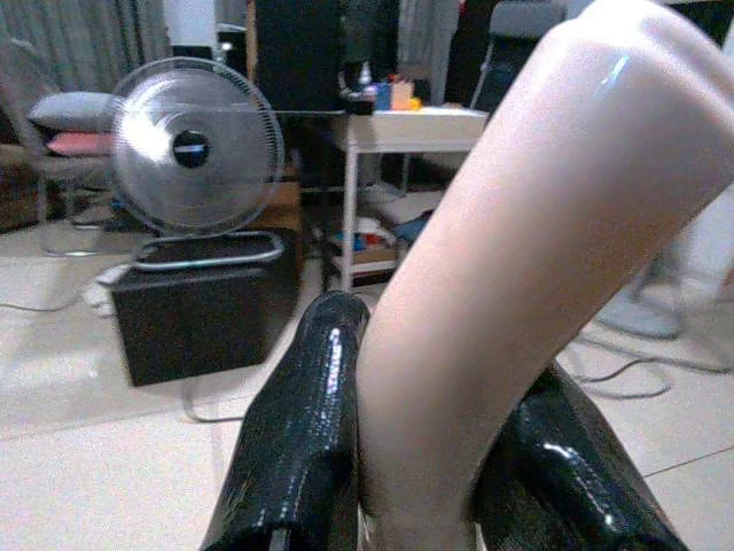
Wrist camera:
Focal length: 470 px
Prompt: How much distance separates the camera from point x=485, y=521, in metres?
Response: 0.065 metres

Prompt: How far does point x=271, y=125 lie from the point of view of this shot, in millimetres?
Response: 1139 millimetres

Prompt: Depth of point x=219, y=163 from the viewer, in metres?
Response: 1.121 metres

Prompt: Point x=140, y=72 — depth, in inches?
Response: 42.0 inches

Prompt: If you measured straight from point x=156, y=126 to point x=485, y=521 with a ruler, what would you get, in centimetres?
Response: 119.9 centimetres

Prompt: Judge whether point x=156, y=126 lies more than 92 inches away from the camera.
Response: no

